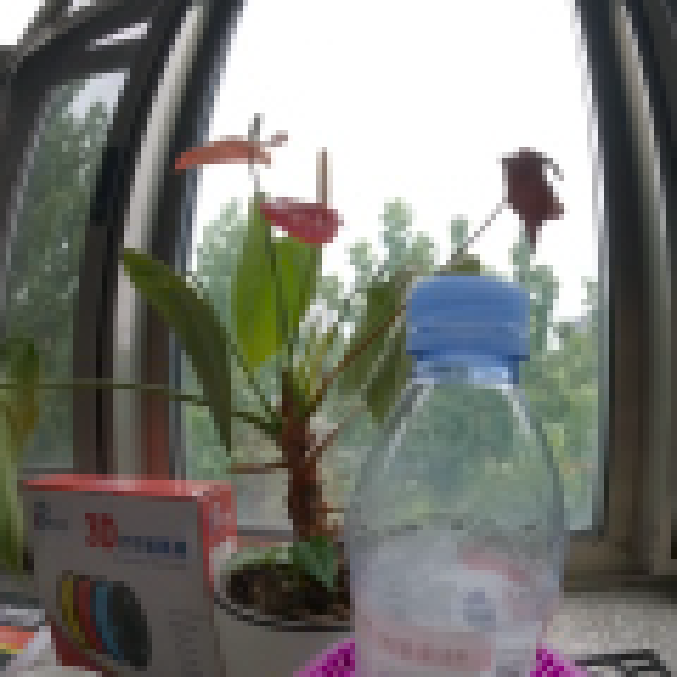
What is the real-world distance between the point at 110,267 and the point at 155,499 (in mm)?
420

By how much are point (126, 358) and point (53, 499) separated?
32.3 cm

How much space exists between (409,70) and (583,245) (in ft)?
1.300

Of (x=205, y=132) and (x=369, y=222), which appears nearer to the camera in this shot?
(x=369, y=222)

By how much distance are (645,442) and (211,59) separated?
3.132 ft

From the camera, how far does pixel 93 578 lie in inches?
13.78

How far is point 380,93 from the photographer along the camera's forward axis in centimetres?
71.6

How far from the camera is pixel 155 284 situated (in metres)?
0.301

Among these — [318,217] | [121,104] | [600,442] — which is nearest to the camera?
[318,217]

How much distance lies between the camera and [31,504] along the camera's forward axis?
14.50 inches

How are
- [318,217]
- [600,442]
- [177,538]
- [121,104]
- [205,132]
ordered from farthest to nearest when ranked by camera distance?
[205,132] > [121,104] > [600,442] > [177,538] > [318,217]

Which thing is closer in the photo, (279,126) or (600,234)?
(600,234)

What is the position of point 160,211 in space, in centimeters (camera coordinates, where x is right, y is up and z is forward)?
(-28.8, 21.1, 73.5)

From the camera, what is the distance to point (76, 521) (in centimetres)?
35.7

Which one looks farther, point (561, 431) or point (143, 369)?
point (143, 369)

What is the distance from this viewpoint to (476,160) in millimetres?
685

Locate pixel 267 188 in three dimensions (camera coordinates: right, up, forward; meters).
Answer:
(-0.114, 0.230, 0.727)

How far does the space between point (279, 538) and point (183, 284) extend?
18.80 inches

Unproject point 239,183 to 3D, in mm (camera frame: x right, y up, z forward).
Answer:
(-160, 245, 735)

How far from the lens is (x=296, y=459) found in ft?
1.094

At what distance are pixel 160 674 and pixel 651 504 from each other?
2.054 ft

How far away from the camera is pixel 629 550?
579mm

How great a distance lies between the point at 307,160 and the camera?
72.1 centimetres
